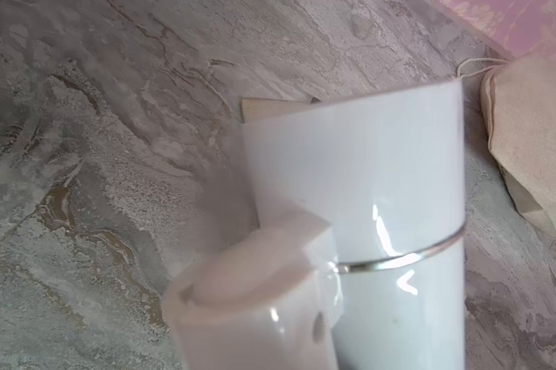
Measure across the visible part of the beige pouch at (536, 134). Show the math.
Physical size ~ 22.3 cm
Endpoints: (523, 58), (555, 236)
Apparent size = sqrt((555 - 523)**2 + (236 - 58)**2) = 181 px
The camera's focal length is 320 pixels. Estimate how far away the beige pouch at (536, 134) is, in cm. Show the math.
Depth = focal length * physical size / apparent size = 320 * 22.3 / 181 = 39.4 cm
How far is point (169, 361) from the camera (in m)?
0.24
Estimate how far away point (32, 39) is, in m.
0.23
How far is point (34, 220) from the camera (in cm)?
22.0
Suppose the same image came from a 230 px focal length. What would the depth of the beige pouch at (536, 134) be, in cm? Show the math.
Depth = focal length * physical size / apparent size = 230 * 22.3 / 181 = 28.3 cm
